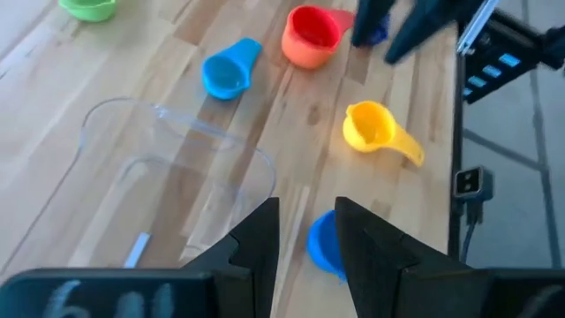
Turned a quarter turn counterclockwise, would the green cup seen at (89, 12) sit above the red cup seen at (316, 26) in the picture?
no
Sweeping your gaze down the frame from its upper edge, which would you notice first, the red cup seen at (316, 26) or the yellow measuring cup seen at (373, 132)?
the red cup
If you stood behind the camera looking the way it points, which hand would be on the side of the yellow measuring cup seen at (373, 132): right or left?
right
Would pushing the green cup seen at (89, 12) to the right, as seen from the camera, move it toward the yellow measuring cup seen at (373, 132)?
yes
In a top-to-bottom list of what's in the photo, would the green cup seen at (89, 12) be placed after the yellow measuring cup seen at (373, 132)?
no
